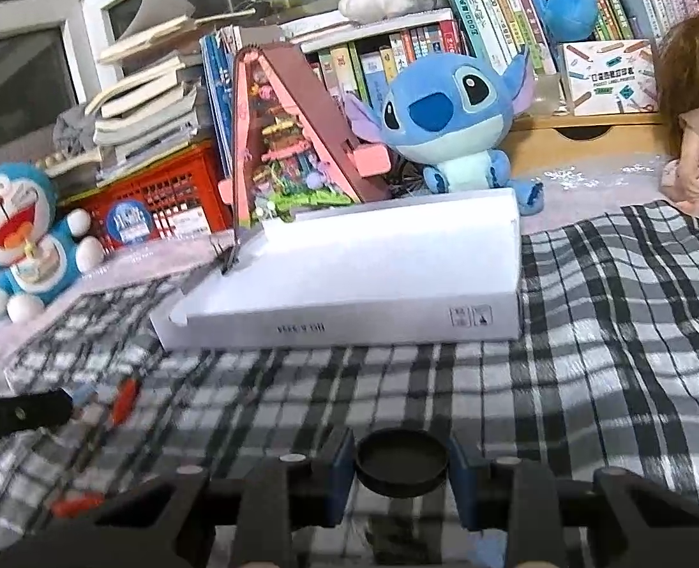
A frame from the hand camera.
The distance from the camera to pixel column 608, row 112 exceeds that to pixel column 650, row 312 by 23.3 cm.
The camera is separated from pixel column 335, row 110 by 57.2 cm.
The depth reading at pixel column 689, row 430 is 18.1 cm.
